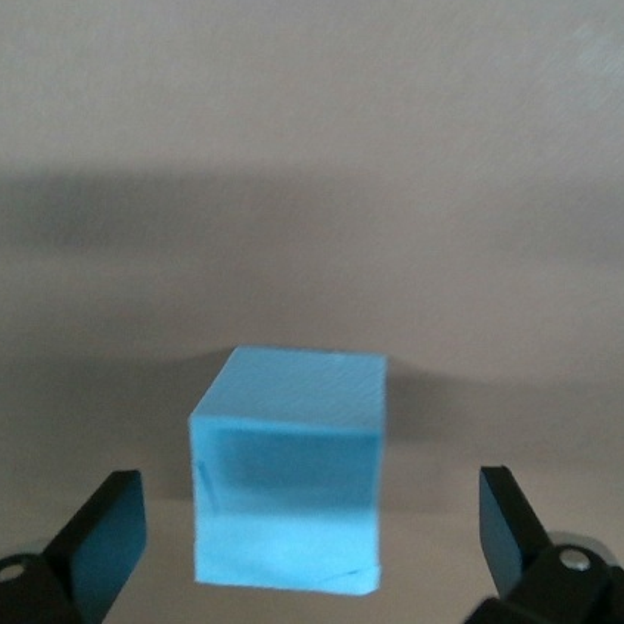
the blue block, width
5.6 cm
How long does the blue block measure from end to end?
7.9 cm
